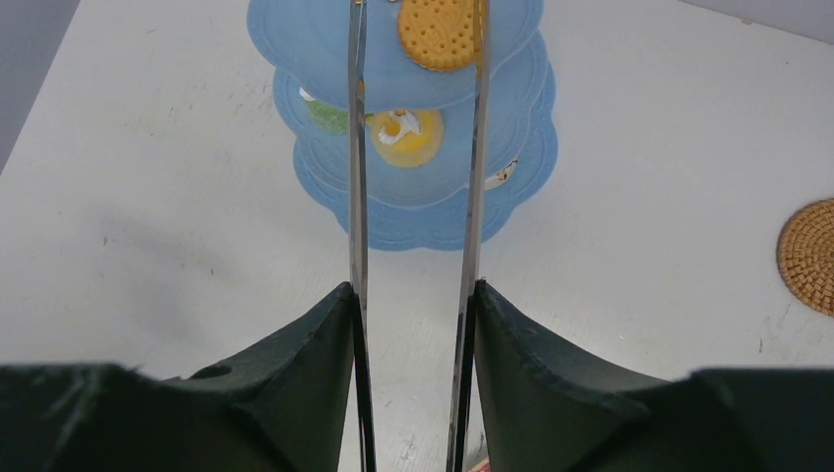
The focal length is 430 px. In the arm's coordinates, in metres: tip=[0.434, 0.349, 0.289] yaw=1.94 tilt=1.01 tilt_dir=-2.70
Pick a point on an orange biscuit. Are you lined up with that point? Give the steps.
Orange biscuit: pixel (433, 33)
Where the gripper would land if it went straight down: (451, 292)
Error right in the picture ~ 0.003 m
Error up in the picture ~ 0.131 m
Picture right, in the arm's axes = (cos(yaw), sin(yaw)) = (cos(1.94), sin(1.94)) = (-0.361, 0.933)
Picture up, in the arm's axes = (-sin(yaw), cos(yaw)) = (-0.933, -0.361)
Move = error right * picture right + error up * picture up = 0.003 * (-0.361, 0.933) + 0.131 * (-0.933, -0.361) = (-0.123, -0.044) m
Goal = tip + move = (0.434, 0.349) + (-0.123, -0.044) = (0.311, 0.305) m
Length of the move = sqrt((-0.123)**2 + (-0.044)**2) = 0.131 m
Lined up (within 0.02 m)? 0.131 >= 0.02, so no
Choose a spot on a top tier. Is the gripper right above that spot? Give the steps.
Top tier: pixel (296, 27)
Where the gripper would land if it went straight down: (451, 292)
Error right in the picture ~ -0.066 m
Error up in the picture ~ 0.133 m
Picture right, in the arm's axes = (cos(yaw), sin(yaw)) = (cos(1.94), sin(1.94)) = (-0.361, 0.933)
Picture up, in the arm's axes = (-sin(yaw), cos(yaw)) = (-0.933, -0.361)
Move = error right * picture right + error up * picture up = -0.066 * (-0.361, 0.933) + 0.133 * (-0.933, -0.361) = (-0.100, -0.110) m
Goal = tip + move = (0.434, 0.349) + (-0.100, -0.110) = (0.334, 0.239) m
Length of the move = sqrt((-0.100)**2 + (-0.110)**2) = 0.149 m
Lined up (within 0.02 m)? 0.149 >= 0.02, so no
